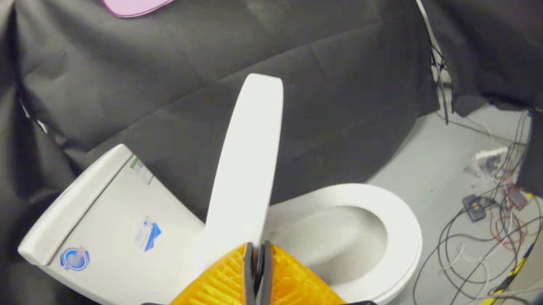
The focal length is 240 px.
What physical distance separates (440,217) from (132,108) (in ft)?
3.563

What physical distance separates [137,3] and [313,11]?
525 millimetres

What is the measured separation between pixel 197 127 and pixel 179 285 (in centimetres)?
48.4

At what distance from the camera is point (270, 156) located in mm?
153

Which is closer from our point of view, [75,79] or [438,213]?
[75,79]

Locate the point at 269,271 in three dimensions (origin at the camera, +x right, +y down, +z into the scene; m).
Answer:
(0.000, 0.068, 0.103)

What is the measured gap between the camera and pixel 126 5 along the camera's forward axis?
44.1cm

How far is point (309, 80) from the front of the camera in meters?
0.689

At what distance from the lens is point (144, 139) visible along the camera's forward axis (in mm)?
622

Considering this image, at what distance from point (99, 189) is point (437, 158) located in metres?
1.215

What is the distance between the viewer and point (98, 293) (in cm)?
20.2

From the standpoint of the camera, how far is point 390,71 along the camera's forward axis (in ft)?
2.527

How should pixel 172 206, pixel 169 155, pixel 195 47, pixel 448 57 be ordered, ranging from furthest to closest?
pixel 448 57 → pixel 169 155 → pixel 195 47 → pixel 172 206

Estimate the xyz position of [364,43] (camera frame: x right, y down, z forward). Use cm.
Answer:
(32.3, -43.0, 68.5)

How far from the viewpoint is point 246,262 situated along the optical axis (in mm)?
112

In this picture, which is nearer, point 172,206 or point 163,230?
point 163,230

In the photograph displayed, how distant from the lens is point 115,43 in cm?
48.8
